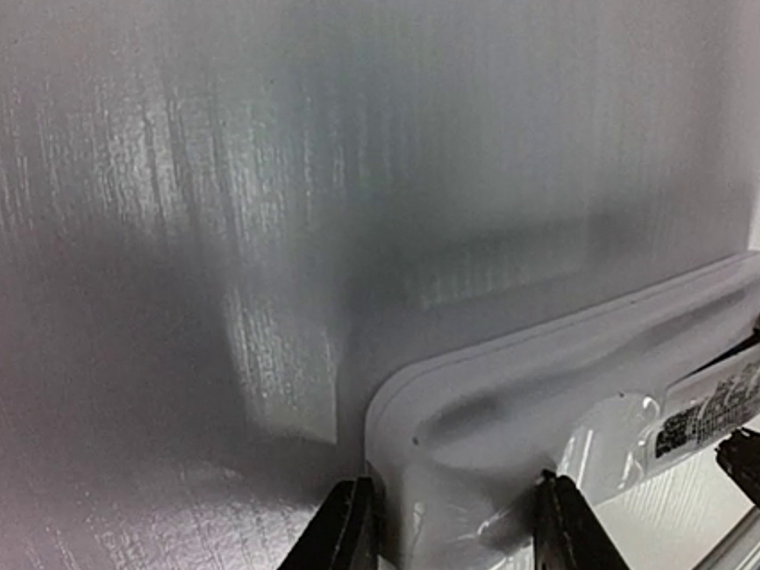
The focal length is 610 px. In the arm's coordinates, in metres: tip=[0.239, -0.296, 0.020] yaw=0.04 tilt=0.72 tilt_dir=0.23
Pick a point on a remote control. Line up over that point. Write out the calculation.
Remote control: pixel (614, 368)
Going straight down, the gripper lands at: (451, 510)
Error right in the image: about 0.031 m
Error up in the image: about 0.020 m
Image right, in the arm's axes = (cos(yaw), sin(yaw)) = (cos(0.04), sin(0.04)) = (0.999, 0.040)
Image up, in the arm's axes = (-sin(yaw), cos(yaw)) = (-0.040, 0.999)
Move = error right * image right + error up * image up = 0.031 * (0.999, 0.040) + 0.020 * (-0.040, 0.999) = (0.030, 0.021) m
Target = tip + move = (0.239, -0.296) + (0.030, 0.021) = (0.269, -0.275) m
Length of the move = sqrt(0.030^2 + 0.021^2) = 0.037 m
Lined up already (within 0.02 m)? 0.037 >= 0.02, so no
